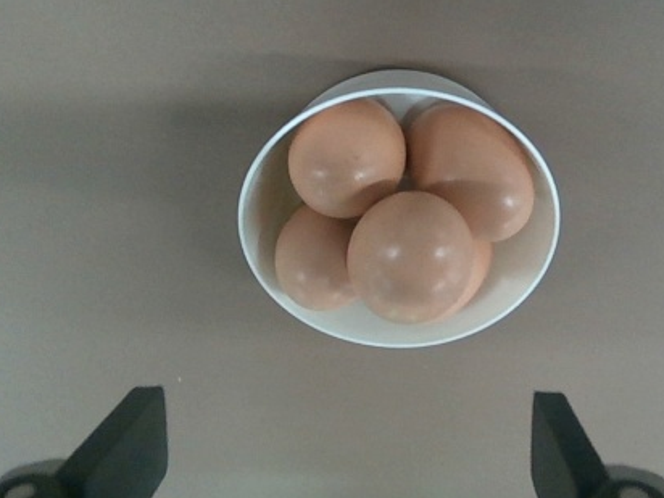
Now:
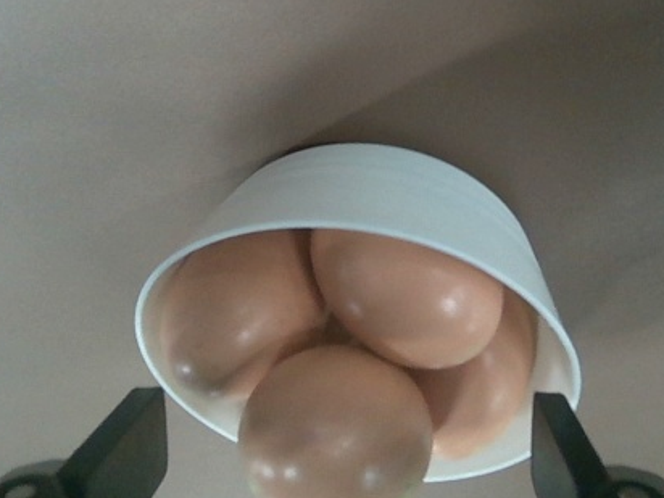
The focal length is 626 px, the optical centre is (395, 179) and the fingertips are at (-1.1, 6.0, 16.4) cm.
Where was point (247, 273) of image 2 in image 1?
[367, 118]
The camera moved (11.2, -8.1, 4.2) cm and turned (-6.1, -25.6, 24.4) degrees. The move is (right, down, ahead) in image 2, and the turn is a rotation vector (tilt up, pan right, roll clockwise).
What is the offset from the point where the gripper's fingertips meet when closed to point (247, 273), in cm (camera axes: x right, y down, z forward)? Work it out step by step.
Match in image 1: (367, 118)
Lens distortion: small
With the camera's turn undone = (367, 118) rotated by (6.1, 25.6, -24.4) degrees = (613, -1)
Shift in x = 613 - 247 = 366 px
Pixels from centre = 613 - 395 = 218 px
Depth = (focal length * move right - pixels from centre * move ahead) / shift = (626 * 11.2 - 218 * 4.2) / 366 = (7011.2 - 915.6) / 366 = 6095.6 / 366 = 16.7 cm
Right of the camera = (x - centre x) * depth / focal length = (247 - 395) * 16.7 / 626 = -3.9 cm
Down from the camera = (y - centre y) * depth / focal length = (273 - 179) * 16.7 / 626 = 2.5 cm
Offset = (right, down, depth) - fingertips = (-3.9, 2.5, 16.7) - (-1.1, 6.0, 16.4) = (-2.8, -3.5, 0.3) cm
Between the fingers? no
